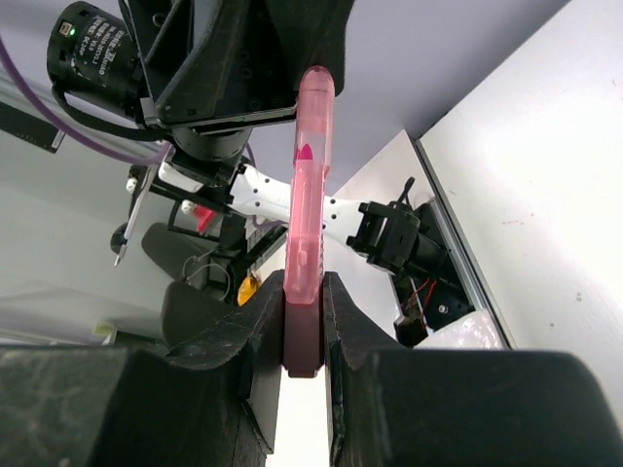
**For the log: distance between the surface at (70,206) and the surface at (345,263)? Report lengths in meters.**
2.581

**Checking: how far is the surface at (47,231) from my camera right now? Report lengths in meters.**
2.474

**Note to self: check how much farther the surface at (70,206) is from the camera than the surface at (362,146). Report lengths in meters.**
1.841

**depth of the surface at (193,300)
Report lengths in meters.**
1.789

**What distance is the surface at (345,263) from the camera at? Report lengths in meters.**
0.748

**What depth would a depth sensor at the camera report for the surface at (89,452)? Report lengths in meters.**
0.029

